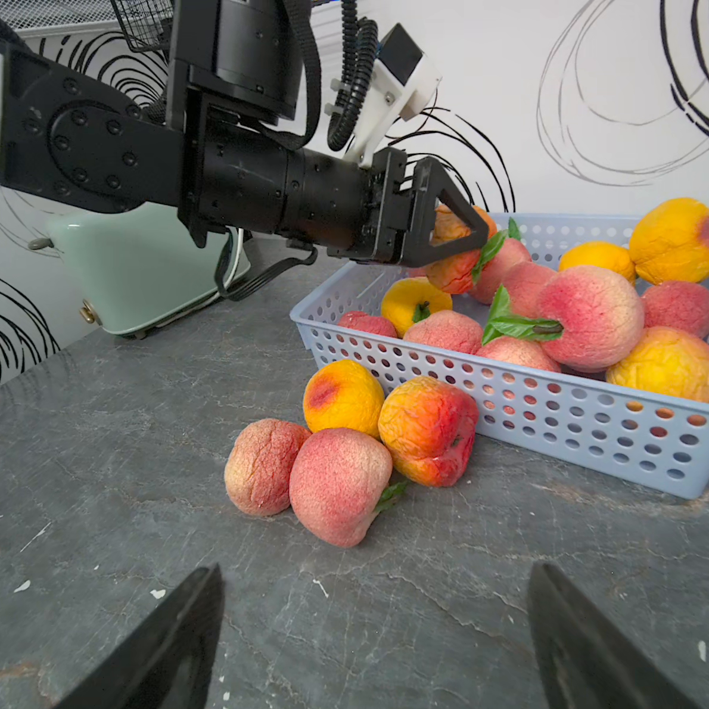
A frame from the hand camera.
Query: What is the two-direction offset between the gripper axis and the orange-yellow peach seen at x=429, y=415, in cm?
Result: Aligning the claw with the orange-yellow peach seen at x=429, y=415 in the gripper's own frame takes 3.4 cm right and 6.4 cm down.
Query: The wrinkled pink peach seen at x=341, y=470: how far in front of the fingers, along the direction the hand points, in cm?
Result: 12.5 cm in the pointing direction.
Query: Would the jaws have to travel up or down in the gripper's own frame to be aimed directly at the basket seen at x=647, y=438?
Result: In the gripper's own frame, pointing straight at the basket seen at x=647, y=438 requires the gripper to move down.
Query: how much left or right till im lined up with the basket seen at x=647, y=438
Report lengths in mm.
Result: Around 164 mm right.
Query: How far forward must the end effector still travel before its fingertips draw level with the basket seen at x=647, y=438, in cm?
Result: About 13.5 cm, forward only.
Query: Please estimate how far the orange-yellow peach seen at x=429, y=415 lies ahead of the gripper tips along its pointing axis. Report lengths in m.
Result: Looks like 0.159 m.
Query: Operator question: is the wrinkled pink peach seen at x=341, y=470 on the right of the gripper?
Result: No.
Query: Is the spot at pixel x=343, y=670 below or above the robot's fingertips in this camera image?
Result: In the camera image, the spot at pixel x=343, y=670 is below the robot's fingertips.
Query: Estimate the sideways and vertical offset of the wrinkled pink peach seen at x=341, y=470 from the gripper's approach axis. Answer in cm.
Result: It's 2.2 cm left and 7.8 cm down in the gripper's frame.
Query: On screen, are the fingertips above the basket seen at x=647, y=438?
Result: No.
